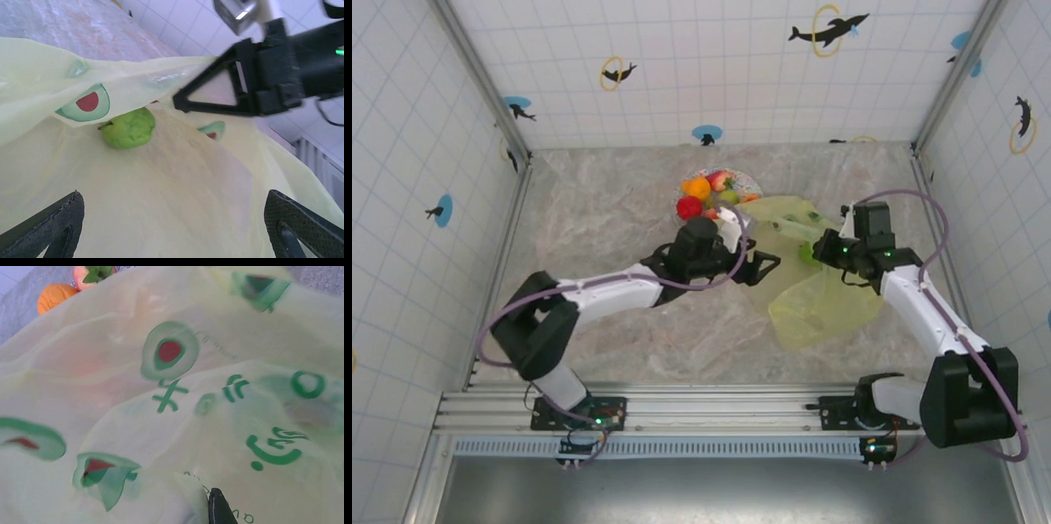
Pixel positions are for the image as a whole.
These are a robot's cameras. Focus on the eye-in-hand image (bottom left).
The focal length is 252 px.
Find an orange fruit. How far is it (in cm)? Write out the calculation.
Pixel: (57, 296)
Opposite edges: (37, 304), (69, 284)
Apparent size = sqrt((69 - 37)^2 + (304 - 284)^2) = 38 px
True size ≈ 4.9 cm
Depth = focal length * true size / apparent size = 252 * 4.9 / 38 = 32.5 cm
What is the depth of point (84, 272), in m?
0.310
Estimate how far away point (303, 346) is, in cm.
20.2
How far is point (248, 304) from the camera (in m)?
0.222
